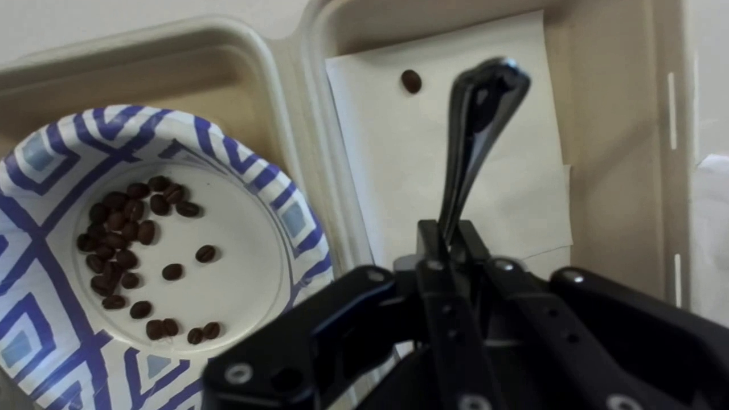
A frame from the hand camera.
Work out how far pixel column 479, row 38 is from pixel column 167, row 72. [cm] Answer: Just about 15 cm.
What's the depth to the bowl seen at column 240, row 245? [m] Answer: Its depth is about 0.21 m.
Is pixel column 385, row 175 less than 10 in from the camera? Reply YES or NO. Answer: YES
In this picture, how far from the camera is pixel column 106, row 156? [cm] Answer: About 18 cm from the camera.
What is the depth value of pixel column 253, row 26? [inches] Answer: Close to 8 in.
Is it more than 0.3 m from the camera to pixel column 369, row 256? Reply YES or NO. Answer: NO
